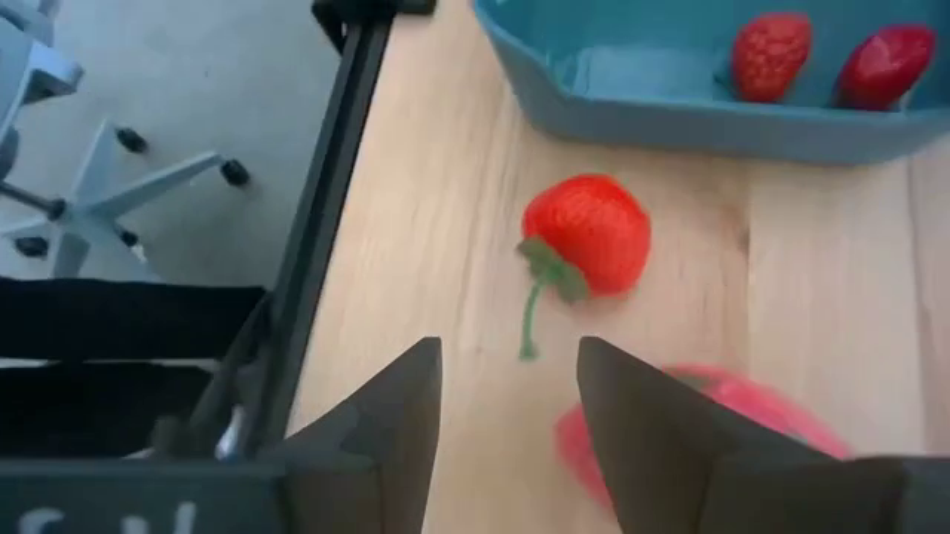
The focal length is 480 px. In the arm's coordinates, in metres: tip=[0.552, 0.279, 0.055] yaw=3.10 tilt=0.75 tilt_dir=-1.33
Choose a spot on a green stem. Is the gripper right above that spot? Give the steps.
Green stem: pixel (530, 322)
Going straight down, the gripper lands at: (545, 382)
Offset right in the picture: about -0.004 m
Offset up in the picture: about 0.021 m
Picture right, in the arm's axes = (cos(yaw), sin(yaw)) = (cos(3.10), sin(3.10)) = (-0.999, 0.042)
Picture up, in the arm's axes = (-sin(yaw), cos(yaw)) = (-0.042, -0.999)
Move = offset right * picture right + offset up * picture up = -0.004 * (-0.999, 0.042) + 0.021 * (-0.042, -0.999) = (0.003, -0.021) m
New position = tip + move = (0.552, 0.279) + (0.003, -0.021) = (0.555, 0.258) m
Distance to move = sqrt(0.003^2 + (-0.021)^2) = 0.021 m
Lined up (within 0.02 m)? 0.021 >= 0.02, so no
